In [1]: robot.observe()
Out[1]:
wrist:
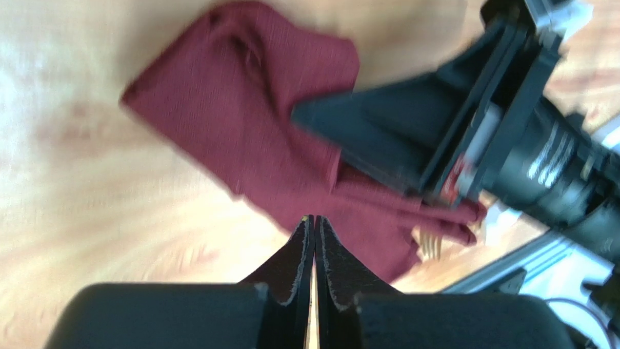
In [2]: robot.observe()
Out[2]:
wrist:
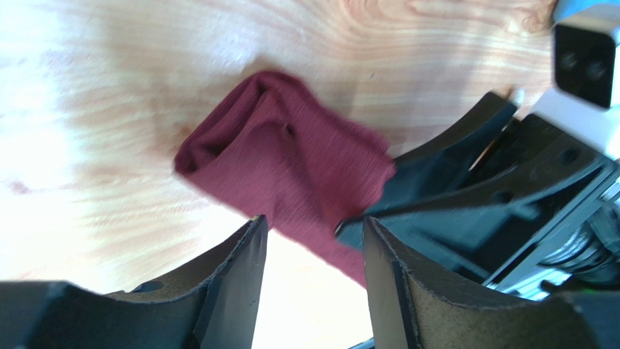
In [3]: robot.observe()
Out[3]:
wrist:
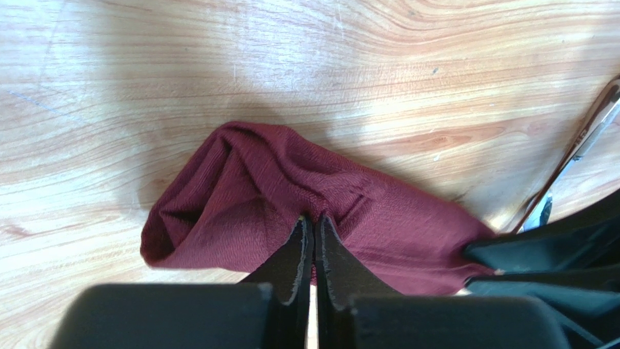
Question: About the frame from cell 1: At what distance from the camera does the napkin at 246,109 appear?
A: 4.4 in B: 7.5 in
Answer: B: 7.5 in

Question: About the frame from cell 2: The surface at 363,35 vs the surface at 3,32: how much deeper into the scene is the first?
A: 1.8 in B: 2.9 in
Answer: B: 2.9 in

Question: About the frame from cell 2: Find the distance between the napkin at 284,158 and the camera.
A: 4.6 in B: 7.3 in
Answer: B: 7.3 in

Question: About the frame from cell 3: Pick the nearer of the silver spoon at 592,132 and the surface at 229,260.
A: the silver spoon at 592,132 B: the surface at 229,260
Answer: B: the surface at 229,260

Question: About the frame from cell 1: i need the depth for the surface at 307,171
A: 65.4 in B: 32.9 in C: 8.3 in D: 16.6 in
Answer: C: 8.3 in

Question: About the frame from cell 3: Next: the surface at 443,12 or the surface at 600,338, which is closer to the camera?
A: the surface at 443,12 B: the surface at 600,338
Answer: A: the surface at 443,12

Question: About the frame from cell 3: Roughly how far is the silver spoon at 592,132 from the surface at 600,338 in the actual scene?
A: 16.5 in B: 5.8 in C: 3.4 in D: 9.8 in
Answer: B: 5.8 in

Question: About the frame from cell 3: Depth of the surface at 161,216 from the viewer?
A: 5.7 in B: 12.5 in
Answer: A: 5.7 in

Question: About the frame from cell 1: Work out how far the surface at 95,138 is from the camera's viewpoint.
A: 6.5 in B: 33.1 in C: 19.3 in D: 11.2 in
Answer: A: 6.5 in

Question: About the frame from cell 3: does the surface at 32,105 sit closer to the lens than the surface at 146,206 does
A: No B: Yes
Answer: B: Yes

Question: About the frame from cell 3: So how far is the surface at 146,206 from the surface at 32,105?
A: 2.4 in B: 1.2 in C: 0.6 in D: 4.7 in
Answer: A: 2.4 in

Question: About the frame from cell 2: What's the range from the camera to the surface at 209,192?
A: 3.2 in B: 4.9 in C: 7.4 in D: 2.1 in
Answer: C: 7.4 in

